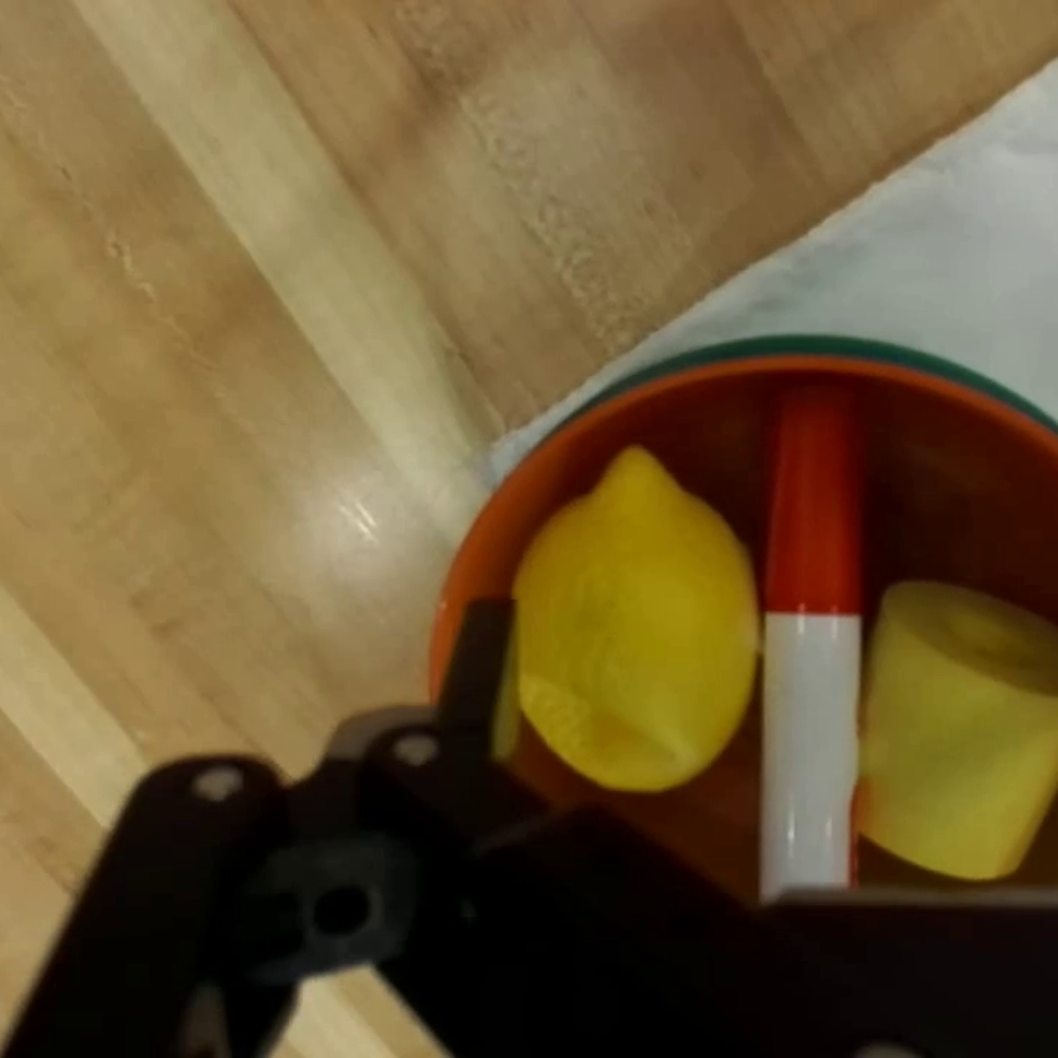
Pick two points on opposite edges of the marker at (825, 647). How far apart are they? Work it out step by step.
True span ~ 1.6 cm
Edges: (763, 647), (862, 648)
Span in pixels = sqrt((862 - 763)**2 + (648 - 647)**2) = 99 px
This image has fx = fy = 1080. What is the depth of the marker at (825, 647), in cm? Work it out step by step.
Distance from the camera = focal length * true span / span in pixels = 1080 * 1.6 / 99 = 17.5 cm
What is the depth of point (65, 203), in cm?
21.9
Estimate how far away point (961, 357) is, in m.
0.20
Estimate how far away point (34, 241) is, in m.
0.22
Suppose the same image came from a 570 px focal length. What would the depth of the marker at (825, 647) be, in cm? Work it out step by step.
Distance from the camera = focal length * true span / span in pixels = 570 * 1.6 / 99 = 9.2 cm
